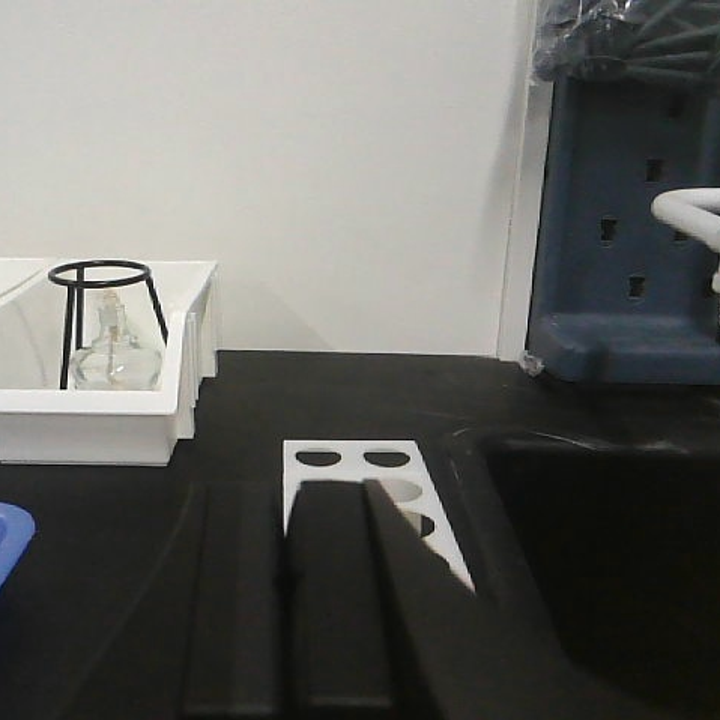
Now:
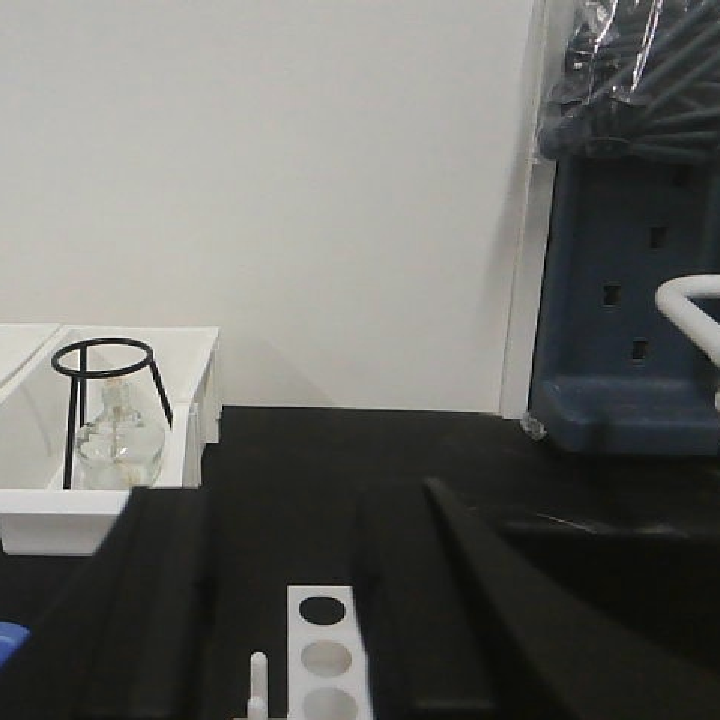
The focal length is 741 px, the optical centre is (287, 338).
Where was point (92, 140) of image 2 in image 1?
[92, 76]
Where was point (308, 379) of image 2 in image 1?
[306, 322]
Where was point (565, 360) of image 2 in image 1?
[563, 294]
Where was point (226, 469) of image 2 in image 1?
[222, 399]
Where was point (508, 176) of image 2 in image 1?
[505, 111]
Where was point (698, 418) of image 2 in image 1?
[696, 347]
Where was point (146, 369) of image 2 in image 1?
[142, 284]
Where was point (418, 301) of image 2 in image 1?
[416, 240]
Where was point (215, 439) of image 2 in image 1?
[212, 373]
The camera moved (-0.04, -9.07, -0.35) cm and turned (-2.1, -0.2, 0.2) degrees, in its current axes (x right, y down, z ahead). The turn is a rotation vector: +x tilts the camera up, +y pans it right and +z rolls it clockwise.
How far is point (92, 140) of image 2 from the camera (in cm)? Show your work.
In image 1: (92, 76)
Lens distortion: small
Corrected for the turn = (92, 76) rotated by (2.1, 0.2, -0.2) degrees = (91, 46)
Parallax in y = 46 − 140 = -94 px
Pixels from centre = 46 − 338 = -292 px
Depth = (focal length × move down − pixels from centre × move ahead) / parallax = (741 × (-9.07) − (-292) × (-0.35)) / (-94) = (-6720.87 − 102.2) / (-94) = -6823.07 / (-94) = 72.6 cm
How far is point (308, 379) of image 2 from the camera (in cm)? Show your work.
In image 1: (306, 322)
Lens distortion: small
Corrected for the turn = (306, 322) rotated by (2.1, 0.2, -0.2) degrees = (309, 295)
Parallax in y = 295 − 379 = -84 px
Pixels from centre = 295 − 338 = -43 px
Depth = (focal length × move down − pixels from centre × move ahead) / parallax = (741 × (-9.07) − (-43) × (-0.35)) / (-84) = (-6720.87 − 15.05) / (-84) = -6735.92 / (-84) = 80.2 cm
